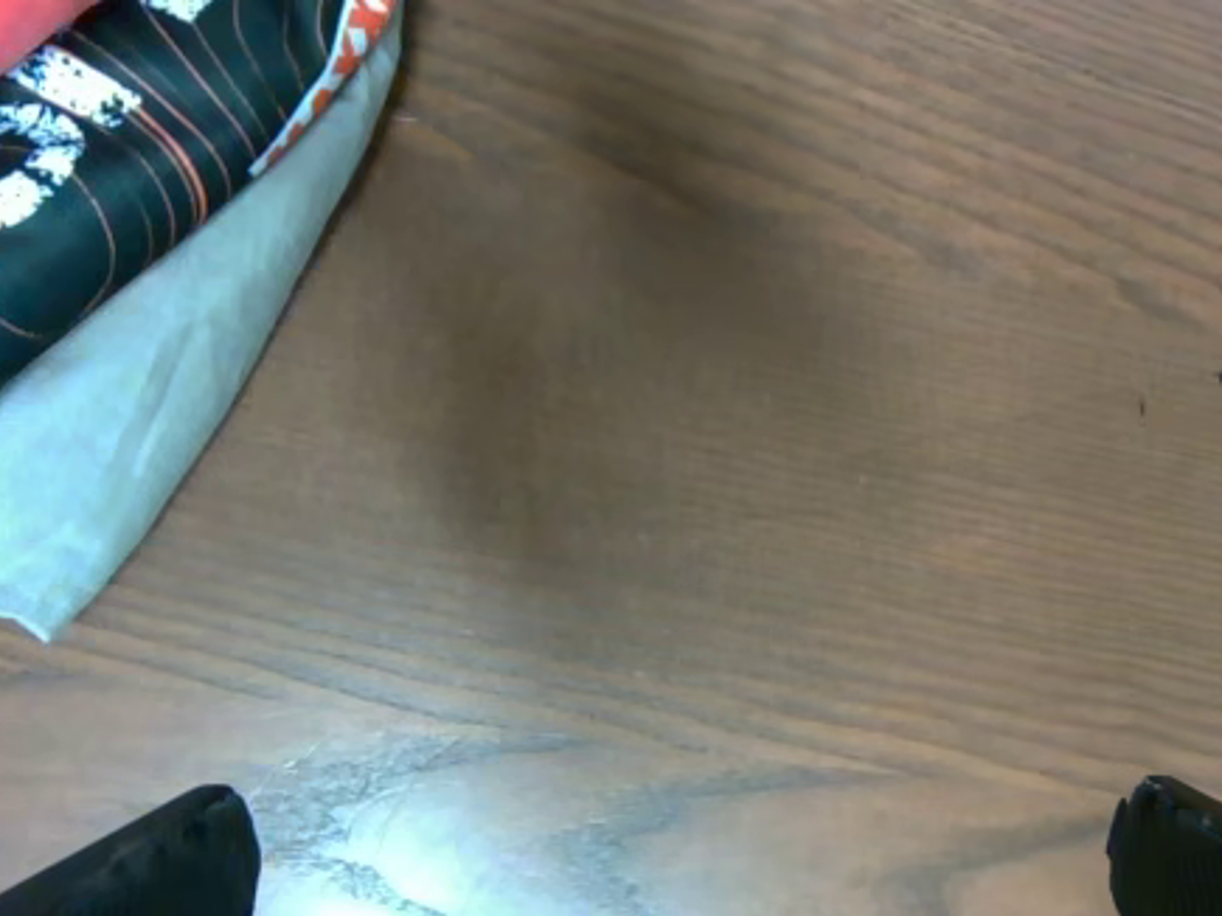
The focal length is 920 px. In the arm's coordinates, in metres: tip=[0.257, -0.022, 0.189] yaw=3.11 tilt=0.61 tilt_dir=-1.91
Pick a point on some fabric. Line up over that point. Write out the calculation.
Fabric: pixel (127, 127)
Where the gripper would land: (550, 688)
Offset right in the image: about -0.114 m
Offset up in the image: about 0.143 m
Image right, in the arm's axes = (cos(yaw), sin(yaw)) = (cos(3.11), sin(3.11)) = (-1.000, 0.032)
Image up, in the arm's axes = (-sin(yaw), cos(yaw)) = (-0.032, -1.000)
Move = offset right * image right + offset up * image up = -0.114 * (-1.000, 0.032) + 0.143 * (-0.032, -1.000) = (0.109, -0.147) m
New position = tip + move = (0.257, -0.022) + (0.109, -0.147) = (0.366, -0.169) m
Length of the move = sqrt(0.109^2 + (-0.147)^2) = 0.183 m
Lined up before the move (within 0.02 m)? 0.183 >= 0.02, so no
